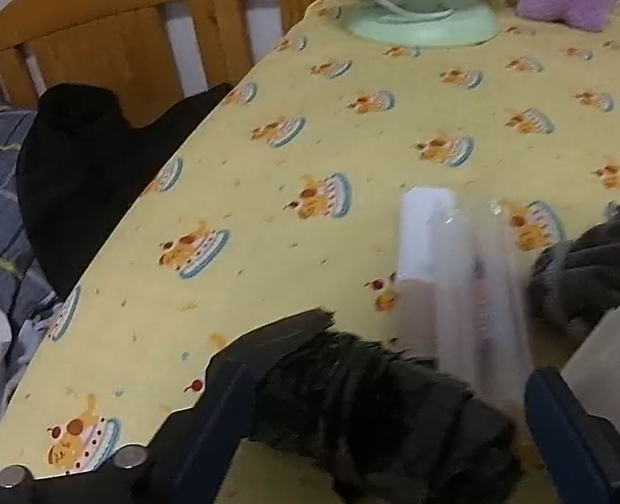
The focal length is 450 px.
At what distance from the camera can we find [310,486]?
0.14 meters

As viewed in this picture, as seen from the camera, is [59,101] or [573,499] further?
[59,101]

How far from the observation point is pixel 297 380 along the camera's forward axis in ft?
0.44

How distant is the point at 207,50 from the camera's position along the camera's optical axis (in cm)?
70.8

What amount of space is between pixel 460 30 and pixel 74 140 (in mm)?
575

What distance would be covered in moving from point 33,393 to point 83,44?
2.665 ft

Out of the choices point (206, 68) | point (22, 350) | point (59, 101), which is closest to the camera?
point (22, 350)

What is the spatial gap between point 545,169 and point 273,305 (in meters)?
0.18

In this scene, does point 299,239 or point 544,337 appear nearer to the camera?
point 544,337

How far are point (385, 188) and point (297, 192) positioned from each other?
50 mm

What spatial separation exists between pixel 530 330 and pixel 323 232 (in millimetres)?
113

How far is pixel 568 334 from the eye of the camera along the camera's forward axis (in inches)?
6.36

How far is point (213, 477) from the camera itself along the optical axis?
0.08 meters

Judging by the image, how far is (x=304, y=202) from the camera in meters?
0.25

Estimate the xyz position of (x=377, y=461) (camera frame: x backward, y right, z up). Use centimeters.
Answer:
(-11.2, 1.7, -5.7)

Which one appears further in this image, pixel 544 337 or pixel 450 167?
pixel 450 167

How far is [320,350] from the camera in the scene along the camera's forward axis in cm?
13.9

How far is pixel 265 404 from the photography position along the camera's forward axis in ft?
0.45

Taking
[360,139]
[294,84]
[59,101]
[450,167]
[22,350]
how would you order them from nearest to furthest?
[450,167] < [360,139] < [294,84] < [22,350] < [59,101]

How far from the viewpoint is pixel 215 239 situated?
239 millimetres

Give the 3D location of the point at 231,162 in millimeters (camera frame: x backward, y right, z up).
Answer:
(-288, -53, 58)

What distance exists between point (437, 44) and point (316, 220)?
0.899 feet

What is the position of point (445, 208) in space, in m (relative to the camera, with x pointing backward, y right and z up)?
(-0.204, 0.064, 0.021)
